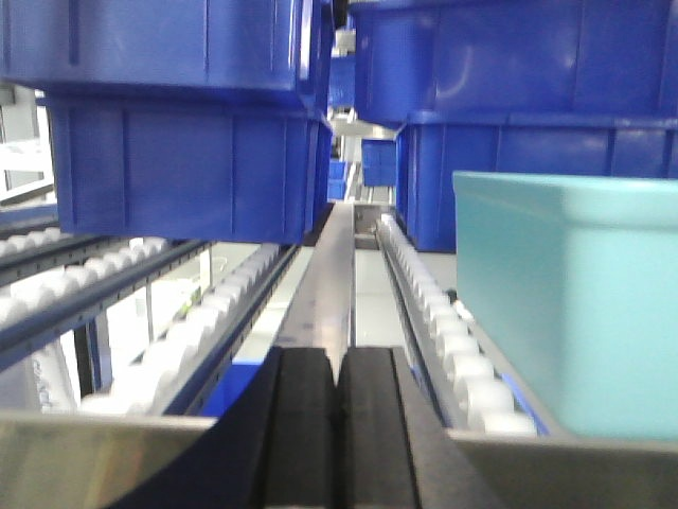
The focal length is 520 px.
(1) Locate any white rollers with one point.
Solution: (x=445, y=339)
